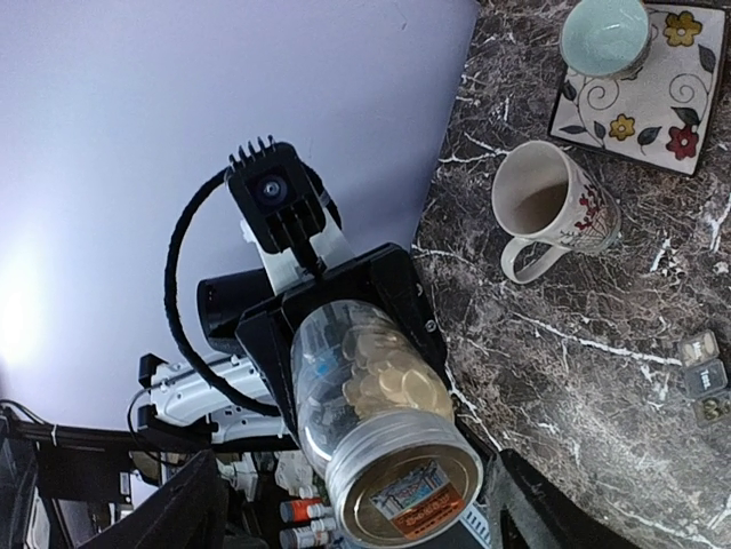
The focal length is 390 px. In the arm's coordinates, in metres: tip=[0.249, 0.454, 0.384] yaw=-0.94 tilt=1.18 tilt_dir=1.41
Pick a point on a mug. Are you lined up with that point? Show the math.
Mug: pixel (546, 200)
Where the gripper would land, going straight down: (356, 474)
Offset right in the image: about -0.100 m (as if seen from straight overhead; perspective puts the point's pixel right of the landing spot)
Offset up in the image: about 0.199 m
Image right, in the arm's axes = (cos(yaw), sin(yaw)) = (cos(-0.94), sin(-0.94)) = (0.590, -0.808)
Image up, in the arm's axes = (-sin(yaw), cos(yaw)) = (0.808, 0.590)
Move = offset right * image right + offset up * image up = -0.100 * (0.590, -0.808) + 0.199 * (0.808, 0.590) = (0.102, 0.198) m
New position = tip + move = (0.249, 0.454) + (0.102, 0.198) = (0.351, 0.652) m
Distance to move = sqrt(0.102^2 + 0.198^2) = 0.223 m
Lined up (within 0.02 m)? 0.223 >= 0.02, so no
